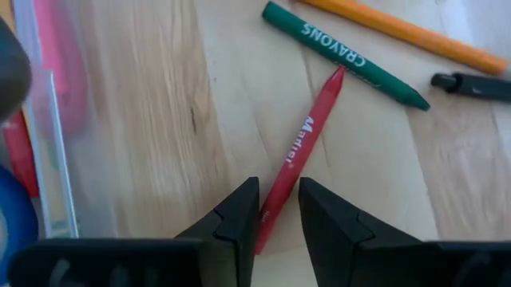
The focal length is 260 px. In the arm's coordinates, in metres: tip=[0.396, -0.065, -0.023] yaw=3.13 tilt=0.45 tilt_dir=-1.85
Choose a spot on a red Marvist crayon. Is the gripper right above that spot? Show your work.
Red Marvist crayon: pixel (297, 158)
Going straight down, the gripper lands at: (281, 191)
Error right in the image ≈ 0.003 m
Error up in the image ≈ 0.013 m
Image right, in the arm's axes = (cos(yaw), sin(yaw)) = (cos(3.13), sin(3.13)) = (-1.000, 0.012)
Image up, in the arm's axes = (-sin(yaw), cos(yaw)) = (-0.012, -1.000)
Move = error right · image right + error up · image up = 0.003 · (-1.000, 0.012) + 0.013 · (-0.012, -1.000) = (-0.003, -0.013) m
New position = tip + move = (0.396, -0.065) + (-0.003, -0.013) = (0.393, -0.078) m
Length of the move = √((-0.003)² + (-0.013)²) = 0.013 m
Lined up (within 0.02 m)? 0.013 < 0.02, so yes
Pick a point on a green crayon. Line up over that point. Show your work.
Green crayon: pixel (345, 54)
Going straight down, the gripper lands at: (281, 191)
Error right in the image ≈ 0.021 m
Error up in the image ≈ 0.053 m
Image right, in the arm's axes = (cos(yaw), sin(yaw)) = (cos(3.13), sin(3.13)) = (-1.000, 0.012)
Image up, in the arm's axes = (-sin(yaw), cos(yaw)) = (-0.012, -1.000)
Move = error right · image right + error up · image up = 0.021 · (-1.000, 0.012) + 0.053 · (-0.012, -1.000) = (-0.022, -0.053) m
New position = tip + move = (0.396, -0.065) + (-0.022, -0.053) = (0.374, -0.118) m
Length of the move = √((-0.022)² + (-0.053)²) = 0.057 m
Lined up before moving (within 0.02 m)? 0.057 ≥ 0.02, so no
